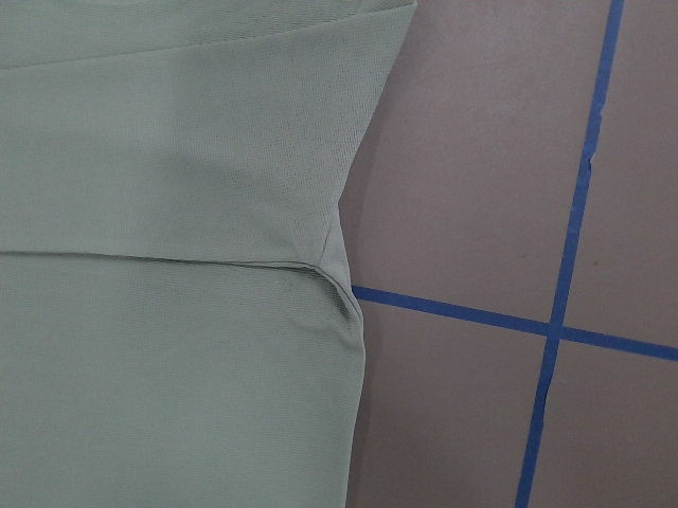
Q1. What distance is pixel (271, 98) from the camera at, in inches? Just the number.
A1. 15.2

Q2. Pixel (592, 439) is how far from the camera, in inches? Just the number.
A2. 14.6

Q3. i need the depth for pixel (350, 180)
(Unit: inches) Just the number.
A3. 15.1

Q4. Determine the distance from pixel (573, 474) to pixel (101, 445). (Unit: inches) Just the number.
A4. 14.2

Q5. What's the range from the camera to pixel (573, 474), in inches? Just the number.
A5. 14.6

Q6. What's the camera depth reading for pixel (101, 445), in inches? Just the number.
A6. 14.8

